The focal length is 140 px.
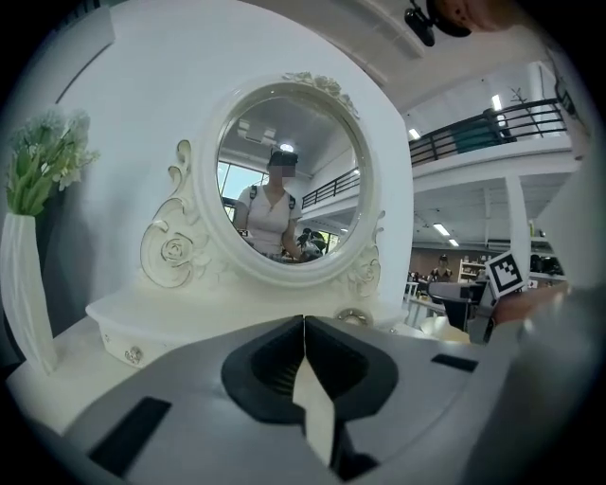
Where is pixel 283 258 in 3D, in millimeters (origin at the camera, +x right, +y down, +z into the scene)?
(-46, 36, 355)

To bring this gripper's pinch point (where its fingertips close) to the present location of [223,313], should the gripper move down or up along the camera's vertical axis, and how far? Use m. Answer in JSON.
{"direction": "down", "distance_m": 0.096}

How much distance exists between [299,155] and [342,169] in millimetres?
158

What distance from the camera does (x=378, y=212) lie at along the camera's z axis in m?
0.45

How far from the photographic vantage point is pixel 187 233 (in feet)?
0.77

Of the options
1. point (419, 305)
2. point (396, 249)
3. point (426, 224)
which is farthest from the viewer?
point (426, 224)

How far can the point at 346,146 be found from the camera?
0.45 m

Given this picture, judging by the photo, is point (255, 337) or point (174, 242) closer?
point (255, 337)

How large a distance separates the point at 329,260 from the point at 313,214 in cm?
14.2

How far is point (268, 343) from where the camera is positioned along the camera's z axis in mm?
67

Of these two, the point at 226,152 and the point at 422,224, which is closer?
the point at 226,152

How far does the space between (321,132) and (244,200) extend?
1.177ft

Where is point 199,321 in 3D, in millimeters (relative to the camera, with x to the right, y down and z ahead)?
(-214, 163, 239)

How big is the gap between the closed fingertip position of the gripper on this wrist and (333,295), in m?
0.31

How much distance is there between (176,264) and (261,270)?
0.17m

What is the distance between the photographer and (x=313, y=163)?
1.361ft

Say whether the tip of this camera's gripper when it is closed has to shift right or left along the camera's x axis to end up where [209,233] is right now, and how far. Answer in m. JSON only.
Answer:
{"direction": "left", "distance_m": 0.191}

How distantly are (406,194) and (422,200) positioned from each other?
9.623 feet

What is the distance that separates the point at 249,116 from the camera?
30.8 centimetres

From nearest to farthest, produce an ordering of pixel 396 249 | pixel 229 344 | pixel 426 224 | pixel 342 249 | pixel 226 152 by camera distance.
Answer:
pixel 229 344 → pixel 226 152 → pixel 342 249 → pixel 396 249 → pixel 426 224

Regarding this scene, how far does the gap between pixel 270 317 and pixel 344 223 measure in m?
0.35

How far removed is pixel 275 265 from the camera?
1.031ft

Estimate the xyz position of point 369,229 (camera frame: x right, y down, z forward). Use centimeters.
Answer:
(21.6, -4.5, 43.1)

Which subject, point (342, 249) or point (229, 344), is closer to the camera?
point (229, 344)

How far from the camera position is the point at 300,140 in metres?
0.39

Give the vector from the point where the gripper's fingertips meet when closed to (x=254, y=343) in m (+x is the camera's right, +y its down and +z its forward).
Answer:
(-0.033, 0.000, -0.045)

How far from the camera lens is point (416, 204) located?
2.84m
